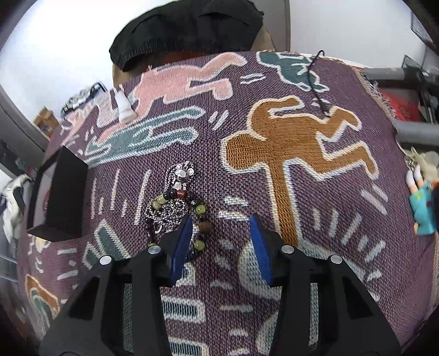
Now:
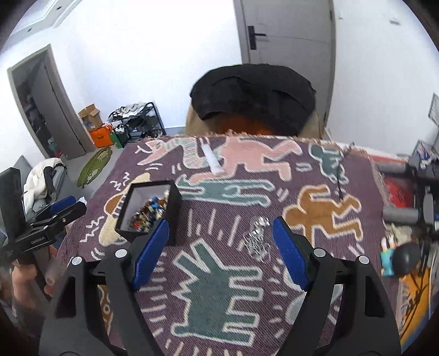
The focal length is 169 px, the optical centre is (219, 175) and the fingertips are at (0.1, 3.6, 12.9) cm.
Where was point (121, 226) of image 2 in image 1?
[34, 221]
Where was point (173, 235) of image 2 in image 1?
[78, 222]
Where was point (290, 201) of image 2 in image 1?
[233, 125]
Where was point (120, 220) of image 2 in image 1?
[31, 216]
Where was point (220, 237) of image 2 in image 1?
[124, 211]
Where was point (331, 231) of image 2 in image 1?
[323, 167]
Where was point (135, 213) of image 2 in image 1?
[46, 201]
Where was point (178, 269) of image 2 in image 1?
[86, 269]
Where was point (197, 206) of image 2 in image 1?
[101, 172]
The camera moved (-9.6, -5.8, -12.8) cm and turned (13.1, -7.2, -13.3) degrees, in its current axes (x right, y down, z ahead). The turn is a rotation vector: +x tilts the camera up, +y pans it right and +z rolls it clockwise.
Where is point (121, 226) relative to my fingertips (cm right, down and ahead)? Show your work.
In image 1: (34, 221)
Lens distortion: too large to triangulate
Depth by eye ~ 27.8 cm
Right of the camera ~ -19.0 cm
Down from the camera ~ 9.9 cm
Offset = (right, down, depth) - fingertips = (-19.0, 9.9, 27.8) - (0.1, 3.6, 12.9) = (-19.1, 6.3, 14.9) cm
Is that point where the fingertips would close? no
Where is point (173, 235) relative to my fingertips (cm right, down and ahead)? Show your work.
In image 1: (78, 222)
Lens distortion: too large to triangulate
Depth by eye ~ 29.1 cm
Right of the camera ~ -8.6 cm
Down from the camera ~ 11.2 cm
Offset = (right, down, depth) - fingertips = (-8.6, 11.2, 29.1) - (0.1, 3.6, 12.9) = (-8.7, 7.6, 16.2) cm
Is that point where the fingertips would close? no
